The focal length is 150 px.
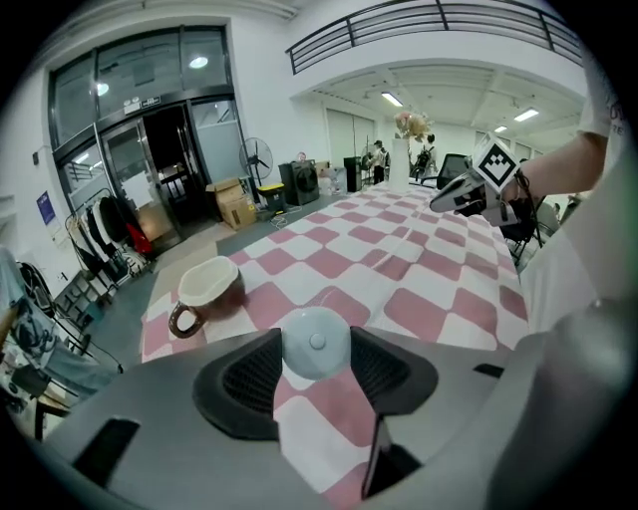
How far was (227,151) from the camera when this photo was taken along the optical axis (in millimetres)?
2357

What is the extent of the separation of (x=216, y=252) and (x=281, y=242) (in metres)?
1.969

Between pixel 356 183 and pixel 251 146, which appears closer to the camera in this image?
pixel 251 146

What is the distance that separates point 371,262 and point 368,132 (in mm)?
6910

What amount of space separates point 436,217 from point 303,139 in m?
3.873

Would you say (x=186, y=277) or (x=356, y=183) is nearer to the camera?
(x=186, y=277)

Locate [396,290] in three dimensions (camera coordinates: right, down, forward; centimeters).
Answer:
(12.7, 5.5, 21.5)

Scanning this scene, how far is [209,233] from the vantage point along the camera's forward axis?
243.6 centimetres

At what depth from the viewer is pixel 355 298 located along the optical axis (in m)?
0.215

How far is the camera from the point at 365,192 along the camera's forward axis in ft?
2.127

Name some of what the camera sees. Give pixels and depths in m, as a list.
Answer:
- round tape measure (316,343): 0.093 m

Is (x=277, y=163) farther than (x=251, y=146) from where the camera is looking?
Yes

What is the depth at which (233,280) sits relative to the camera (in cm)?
19.2

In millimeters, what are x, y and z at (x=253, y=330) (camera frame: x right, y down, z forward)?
(-85, 105, 188)

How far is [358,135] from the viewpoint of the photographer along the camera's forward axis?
449.1cm

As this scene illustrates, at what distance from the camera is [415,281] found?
0.223 metres

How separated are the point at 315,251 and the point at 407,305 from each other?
0.664 ft

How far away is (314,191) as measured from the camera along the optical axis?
121.96 inches
